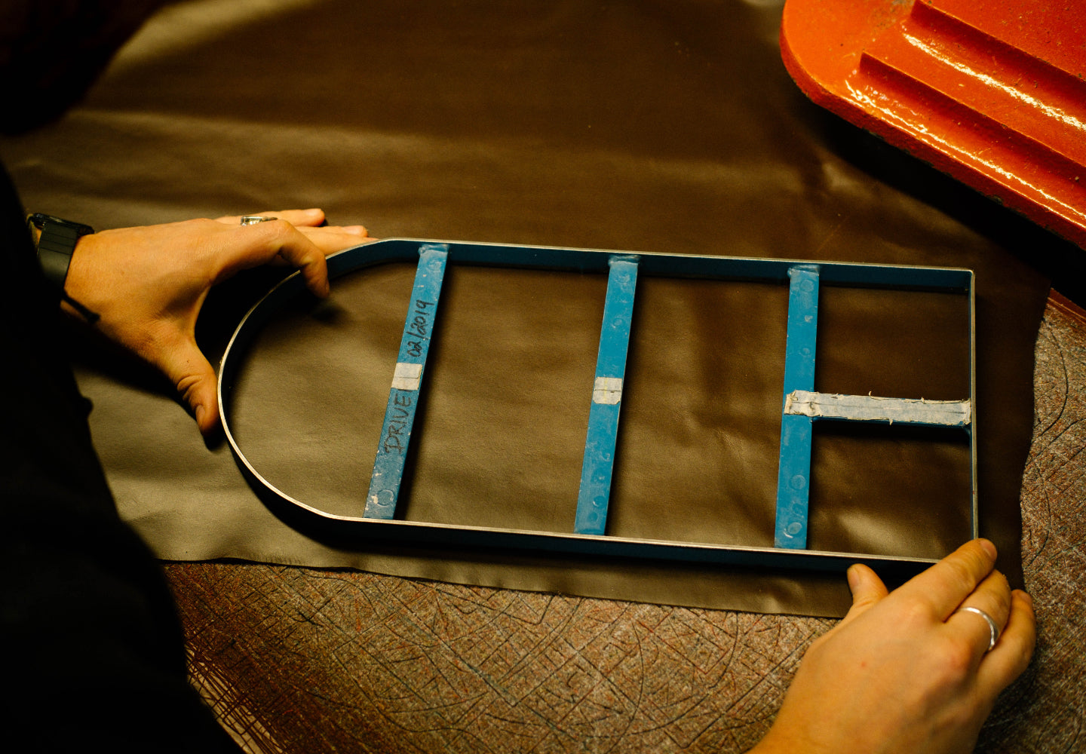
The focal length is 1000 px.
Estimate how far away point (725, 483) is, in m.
0.539
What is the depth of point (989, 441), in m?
0.543
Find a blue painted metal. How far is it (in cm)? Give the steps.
Location: (647, 266)
Endpoints: (224, 408), (973, 386)
Size in pixels = √((973 - 224)² + (408 - 386)²) = 749 px
Physical size ≈ 42.5 cm
Distance from the camera = focal length × physical size / size in pixels = 1000 × 42.5 / 749 = 56.7 cm
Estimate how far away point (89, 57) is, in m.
0.697
